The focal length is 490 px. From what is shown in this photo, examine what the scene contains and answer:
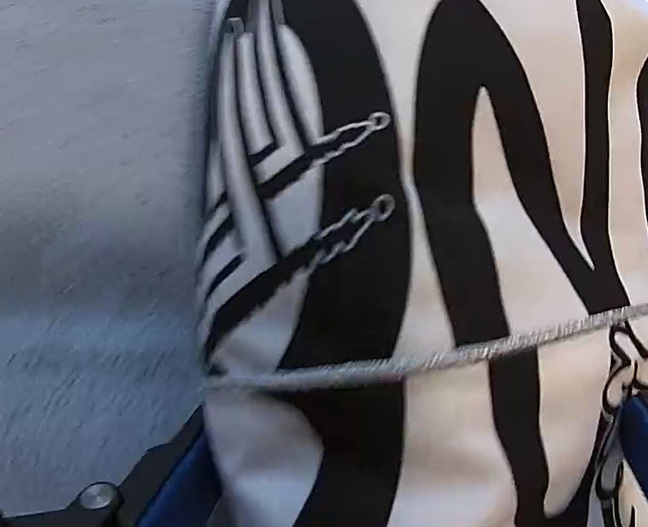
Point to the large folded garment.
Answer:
[471, 217]

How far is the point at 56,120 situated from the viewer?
126 mm

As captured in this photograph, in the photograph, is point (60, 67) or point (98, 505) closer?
point (98, 505)

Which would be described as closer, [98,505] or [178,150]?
[98,505]

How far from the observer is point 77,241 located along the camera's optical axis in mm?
125

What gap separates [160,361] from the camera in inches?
5.00

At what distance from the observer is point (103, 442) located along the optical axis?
11.6cm

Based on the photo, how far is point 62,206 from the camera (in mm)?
124

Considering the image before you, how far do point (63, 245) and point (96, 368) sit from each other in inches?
1.37

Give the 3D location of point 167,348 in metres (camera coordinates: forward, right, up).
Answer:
(0.128, -0.044, -0.023)

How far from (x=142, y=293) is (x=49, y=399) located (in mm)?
41

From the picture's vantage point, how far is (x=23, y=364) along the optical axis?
114mm

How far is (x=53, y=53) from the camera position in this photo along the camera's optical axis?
5.05 inches

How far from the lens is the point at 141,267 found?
0.130 metres

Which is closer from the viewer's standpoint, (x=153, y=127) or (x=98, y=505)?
(x=98, y=505)

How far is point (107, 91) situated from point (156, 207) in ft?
0.137

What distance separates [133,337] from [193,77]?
81 millimetres

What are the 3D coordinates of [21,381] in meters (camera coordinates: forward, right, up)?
(0.113, -0.086, -0.031)

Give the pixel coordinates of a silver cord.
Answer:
[471, 351]
